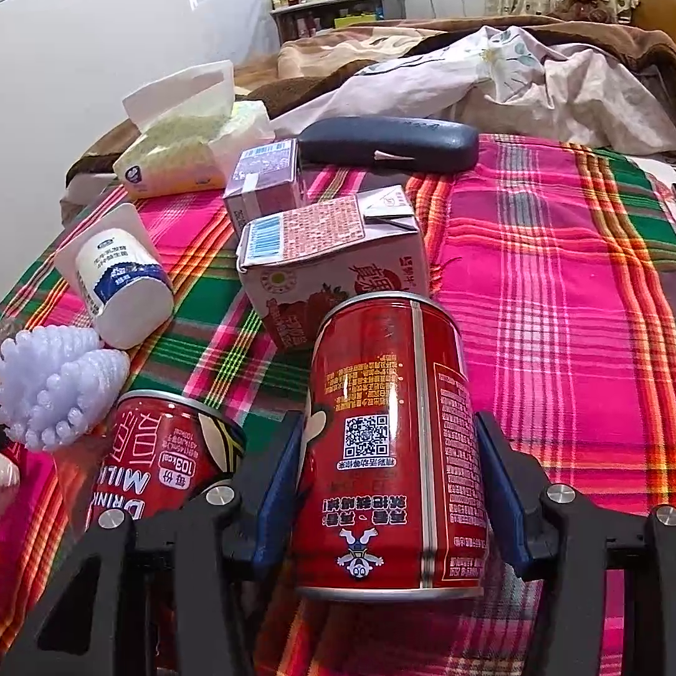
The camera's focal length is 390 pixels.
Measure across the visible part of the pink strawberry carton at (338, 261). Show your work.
Actual size ≈ 7.0 cm
Edge pixels: (248, 295), (421, 231)
Size in the image = √((421 - 248)² + (295 - 231)²) = 184 px
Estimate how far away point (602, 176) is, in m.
0.241
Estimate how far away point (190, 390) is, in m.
0.160
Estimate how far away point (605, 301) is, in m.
0.165
